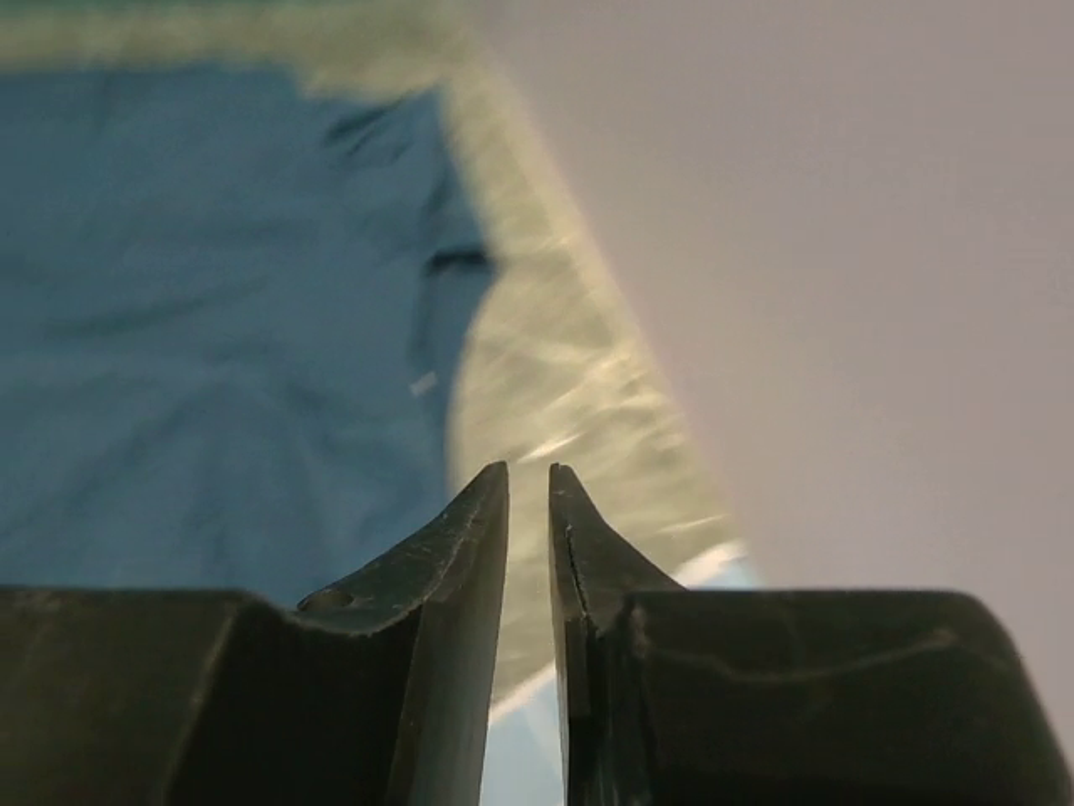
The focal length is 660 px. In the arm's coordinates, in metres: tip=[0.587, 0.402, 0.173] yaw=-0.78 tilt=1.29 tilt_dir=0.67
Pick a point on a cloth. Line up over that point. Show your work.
Cloth: pixel (247, 272)
Where the gripper would land: (402, 566)
Error right in the picture ≈ -0.080 m
Error up in the picture ≈ 0.119 m
Picture right, in the arm's axes = (cos(yaw), sin(yaw)) = (cos(-0.78), sin(-0.78)) = (0.711, -0.703)
Picture up, in the arm's axes = (-sin(yaw), cos(yaw)) = (0.703, 0.711)
Move = error right · picture right + error up · picture up = -0.080 · (0.711, -0.703) + 0.119 · (0.703, 0.711) = (0.027, 0.141) m
New position = tip + move = (0.587, 0.402) + (0.027, 0.141) = (0.614, 0.543) m
Distance to move = √(0.027² + 0.141²) = 0.144 m
Lined up already (within 0.02 m)? 0.144 ≥ 0.02, so no
